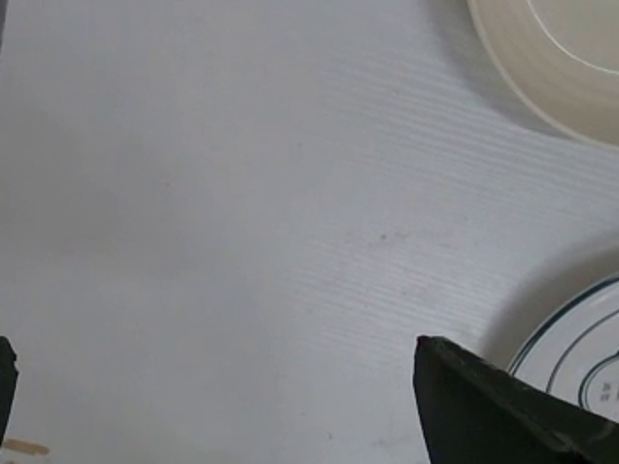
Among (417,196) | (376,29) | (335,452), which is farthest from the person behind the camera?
(335,452)

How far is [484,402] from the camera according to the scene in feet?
0.351

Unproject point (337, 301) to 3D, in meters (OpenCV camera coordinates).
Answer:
(0.014, 0.036, 0.365)

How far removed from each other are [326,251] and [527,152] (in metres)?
0.106

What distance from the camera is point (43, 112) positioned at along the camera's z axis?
1.035 ft

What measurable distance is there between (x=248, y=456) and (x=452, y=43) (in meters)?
0.248

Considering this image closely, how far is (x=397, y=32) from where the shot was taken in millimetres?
317

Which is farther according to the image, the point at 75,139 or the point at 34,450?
the point at 34,450

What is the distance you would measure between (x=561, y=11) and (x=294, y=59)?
0.117 metres

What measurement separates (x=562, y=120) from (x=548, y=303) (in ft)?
0.351

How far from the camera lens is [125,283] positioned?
1.152 feet

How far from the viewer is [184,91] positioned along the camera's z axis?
0.318 meters

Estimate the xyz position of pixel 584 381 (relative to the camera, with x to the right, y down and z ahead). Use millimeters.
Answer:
(147, 81, 386)

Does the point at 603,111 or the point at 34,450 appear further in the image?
the point at 34,450

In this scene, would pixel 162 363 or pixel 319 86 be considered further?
pixel 162 363

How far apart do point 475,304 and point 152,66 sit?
20.3 centimetres

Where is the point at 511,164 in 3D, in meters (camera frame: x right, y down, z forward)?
(0.095, -0.032, 0.346)

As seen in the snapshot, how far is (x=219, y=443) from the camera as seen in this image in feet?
1.291

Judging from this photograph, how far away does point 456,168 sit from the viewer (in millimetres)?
344

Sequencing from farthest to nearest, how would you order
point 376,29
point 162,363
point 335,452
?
1. point 335,452
2. point 162,363
3. point 376,29

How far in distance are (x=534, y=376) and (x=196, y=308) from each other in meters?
0.185

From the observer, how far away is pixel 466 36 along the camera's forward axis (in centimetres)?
32.1

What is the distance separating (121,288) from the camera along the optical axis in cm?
35.2
